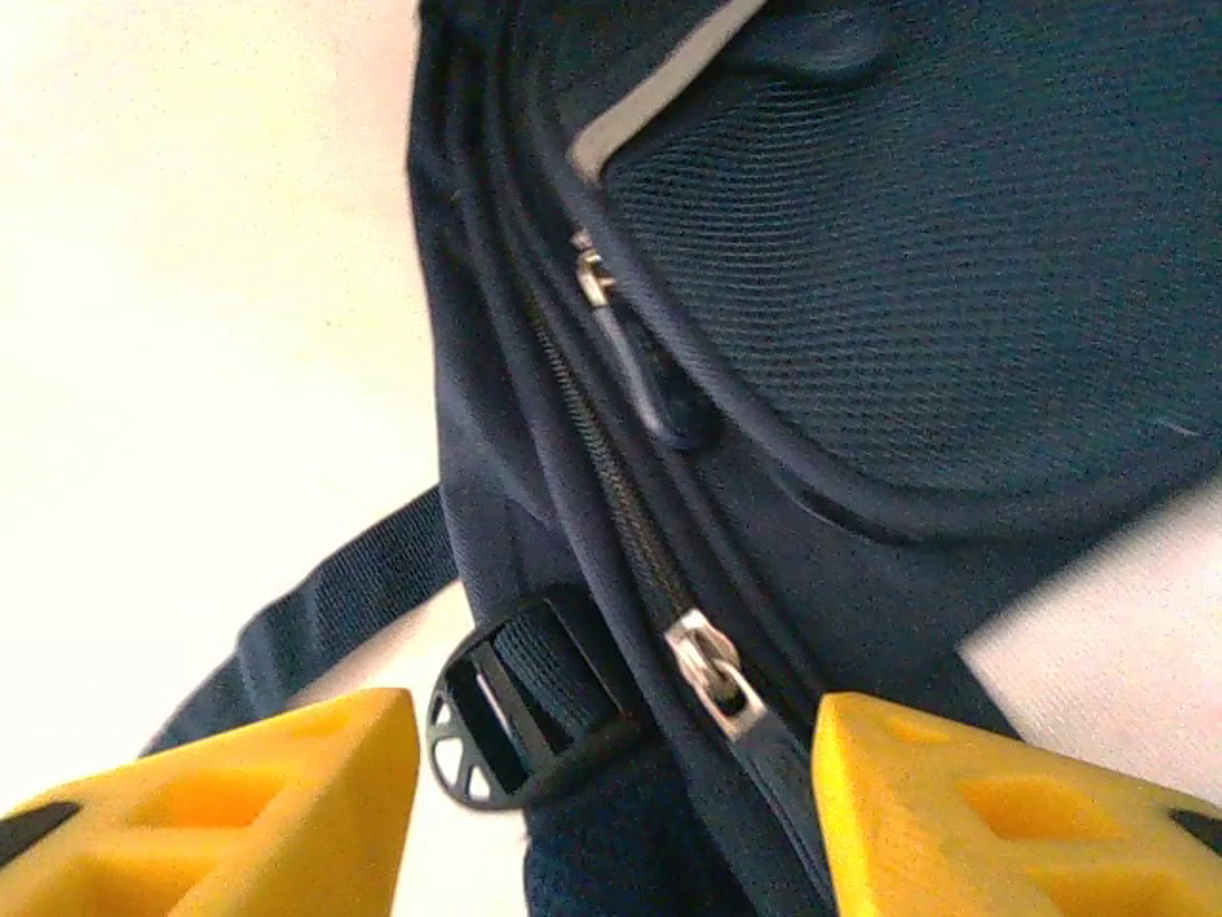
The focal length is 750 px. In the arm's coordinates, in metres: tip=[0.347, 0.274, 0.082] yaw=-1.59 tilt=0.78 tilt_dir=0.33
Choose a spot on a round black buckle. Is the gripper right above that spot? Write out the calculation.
Round black buckle: pixel (501, 723)
Spot straight below the gripper: (667, 713)
Gap right in the image ≈ -0.030 m
Gap up in the image ≈ -0.003 m
Image right, in the arm's axes = (cos(yaw), sin(yaw)) = (cos(-1.59), sin(-1.59)) = (-0.019, -1.000)
Image up, in the arm's axes = (-sin(yaw), cos(yaw)) = (1.000, -0.019)
Move = gap right · image right + gap up · image up = -0.030 · (-0.019, -1.000) + (-0.003) · (1.000, -0.019) = (-0.002, 0.030) m
Target = tip + move = (0.347, 0.274) + (-0.002, 0.030) = (0.345, 0.304) m
Length of the move = √((-0.002)² + 0.030²) = 0.030 m
Lined up (within 0.02 m)? 0.030 ≥ 0.02, so no
